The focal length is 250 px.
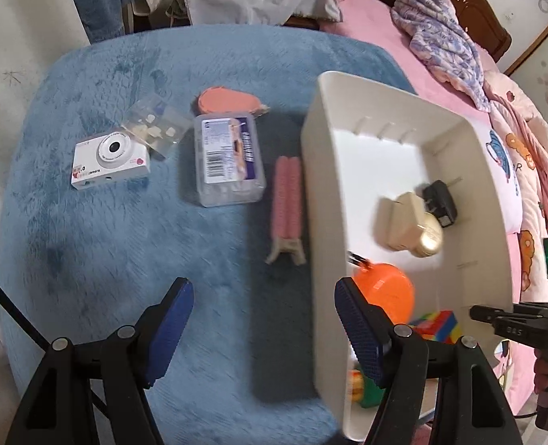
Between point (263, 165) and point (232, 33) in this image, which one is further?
point (232, 33)

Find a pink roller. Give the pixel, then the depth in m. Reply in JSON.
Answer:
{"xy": [286, 198], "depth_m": 0.230}

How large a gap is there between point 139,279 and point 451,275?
0.370m

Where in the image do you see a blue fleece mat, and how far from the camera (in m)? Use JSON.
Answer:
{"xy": [108, 230], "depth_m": 0.203}

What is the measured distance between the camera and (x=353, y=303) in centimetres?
9.2

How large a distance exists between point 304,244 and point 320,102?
0.435ft

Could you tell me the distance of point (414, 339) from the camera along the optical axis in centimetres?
6.7

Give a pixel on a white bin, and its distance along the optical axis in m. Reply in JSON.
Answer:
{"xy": [325, 206], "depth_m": 0.196}

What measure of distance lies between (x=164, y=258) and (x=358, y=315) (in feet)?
0.594

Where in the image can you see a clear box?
[229, 160]

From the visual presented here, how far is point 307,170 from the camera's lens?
9.71 inches

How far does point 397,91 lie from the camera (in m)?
0.217

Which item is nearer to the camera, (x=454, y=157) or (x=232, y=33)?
(x=454, y=157)

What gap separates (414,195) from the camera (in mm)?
242

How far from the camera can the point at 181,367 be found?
0.607 ft

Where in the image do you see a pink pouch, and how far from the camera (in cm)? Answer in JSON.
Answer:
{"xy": [227, 99], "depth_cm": 25.3}

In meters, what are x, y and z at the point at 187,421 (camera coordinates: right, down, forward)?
(-0.079, 0.192, 0.168)

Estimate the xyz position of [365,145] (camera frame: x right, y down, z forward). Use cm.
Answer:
(11.7, -9.6, 28.8)

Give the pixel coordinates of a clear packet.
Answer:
[156, 129]

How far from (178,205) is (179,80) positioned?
0.577 ft

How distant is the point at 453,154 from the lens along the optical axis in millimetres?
280

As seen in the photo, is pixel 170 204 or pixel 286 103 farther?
pixel 286 103

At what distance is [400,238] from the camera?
0.789 ft
